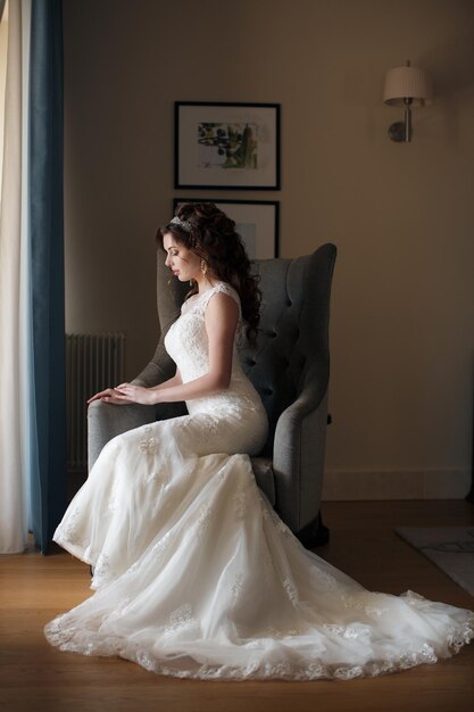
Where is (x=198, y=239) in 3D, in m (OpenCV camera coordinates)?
(-0.14, -0.41, 3.20)

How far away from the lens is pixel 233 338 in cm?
312

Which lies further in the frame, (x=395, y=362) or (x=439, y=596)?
(x=395, y=362)

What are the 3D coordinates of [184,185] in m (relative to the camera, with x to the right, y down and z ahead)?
(-0.26, -0.83, 4.47)

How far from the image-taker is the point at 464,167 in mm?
4652

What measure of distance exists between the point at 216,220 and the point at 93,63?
5.40 ft

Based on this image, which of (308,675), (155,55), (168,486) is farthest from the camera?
(155,55)

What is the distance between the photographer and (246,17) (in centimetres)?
449

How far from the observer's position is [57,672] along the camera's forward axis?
2334 mm

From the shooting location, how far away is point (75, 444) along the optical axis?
434 cm

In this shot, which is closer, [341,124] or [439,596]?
[439,596]

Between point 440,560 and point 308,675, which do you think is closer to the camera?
point 308,675

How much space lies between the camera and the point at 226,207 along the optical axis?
14.8ft

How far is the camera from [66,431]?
3.94 metres

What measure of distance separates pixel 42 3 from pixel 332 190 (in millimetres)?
1683

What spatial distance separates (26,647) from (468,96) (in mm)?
3479

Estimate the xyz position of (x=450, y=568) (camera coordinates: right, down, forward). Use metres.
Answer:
(0.79, 0.78, 3.38)

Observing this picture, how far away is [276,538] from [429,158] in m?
2.57

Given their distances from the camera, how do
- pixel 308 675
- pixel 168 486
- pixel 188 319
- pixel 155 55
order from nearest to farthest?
1. pixel 308 675
2. pixel 168 486
3. pixel 188 319
4. pixel 155 55

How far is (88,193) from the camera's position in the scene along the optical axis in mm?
4457

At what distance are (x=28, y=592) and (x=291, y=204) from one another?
2.36 metres

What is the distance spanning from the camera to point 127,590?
2646 mm

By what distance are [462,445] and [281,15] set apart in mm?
2360
